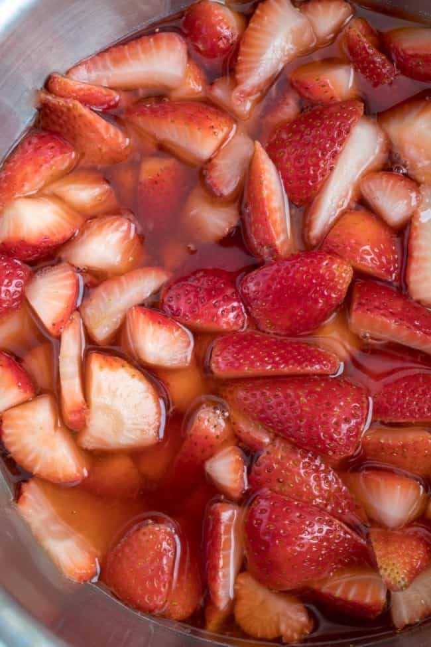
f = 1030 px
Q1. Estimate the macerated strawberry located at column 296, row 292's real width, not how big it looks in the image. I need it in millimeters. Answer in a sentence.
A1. The width of the macerated strawberry located at column 296, row 292 is 19 millimeters.

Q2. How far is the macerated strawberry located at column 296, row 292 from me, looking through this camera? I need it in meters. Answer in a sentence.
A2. The macerated strawberry located at column 296, row 292 appears at a camera distance of 0.252 meters.

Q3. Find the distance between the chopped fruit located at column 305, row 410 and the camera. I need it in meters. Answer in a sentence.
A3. Relative to the camera, the chopped fruit located at column 305, row 410 sits at a depth of 0.248 meters.

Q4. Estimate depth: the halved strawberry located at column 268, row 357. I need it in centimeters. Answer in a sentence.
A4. The z-distance from the camera to the halved strawberry located at column 268, row 357 is 25.2 centimeters.

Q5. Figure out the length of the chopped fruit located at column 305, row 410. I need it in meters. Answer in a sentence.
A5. Along its longest axis, the chopped fruit located at column 305, row 410 measures 0.035 meters.

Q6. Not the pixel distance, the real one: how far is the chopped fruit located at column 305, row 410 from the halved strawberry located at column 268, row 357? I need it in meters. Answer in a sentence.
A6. Between the chopped fruit located at column 305, row 410 and the halved strawberry located at column 268, row 357, the distance is 0.016 meters.

